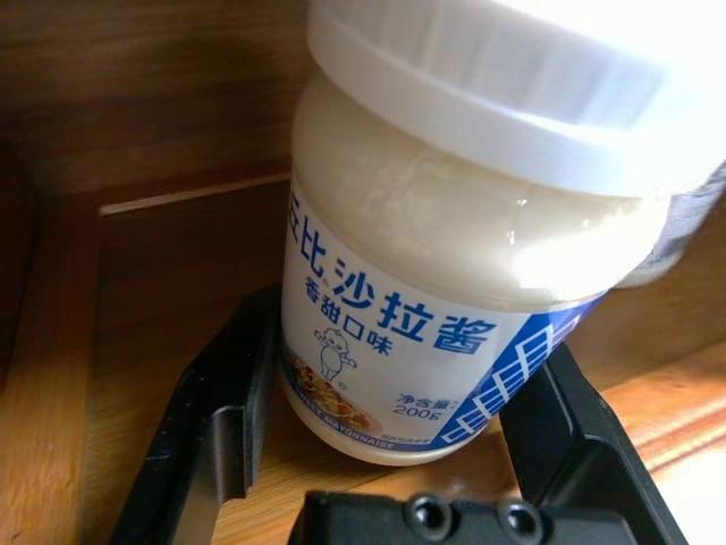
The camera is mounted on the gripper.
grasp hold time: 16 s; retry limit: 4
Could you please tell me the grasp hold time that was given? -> 16 s
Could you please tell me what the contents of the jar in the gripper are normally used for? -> Dressing salads or spreading on food
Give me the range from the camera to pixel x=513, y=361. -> roughly 6.9 centimetres
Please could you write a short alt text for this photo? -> A jar with a blue and white label sits between black gripper jaws against a wooden background.
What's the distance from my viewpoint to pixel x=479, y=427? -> roughly 8.8 centimetres
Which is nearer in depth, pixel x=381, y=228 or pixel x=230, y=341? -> pixel x=381, y=228
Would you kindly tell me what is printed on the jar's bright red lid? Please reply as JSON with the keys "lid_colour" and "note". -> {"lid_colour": "white", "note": "The lid is white rather than bright red, and no printing can be seen on it."}
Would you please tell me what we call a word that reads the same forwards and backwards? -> A palindrome
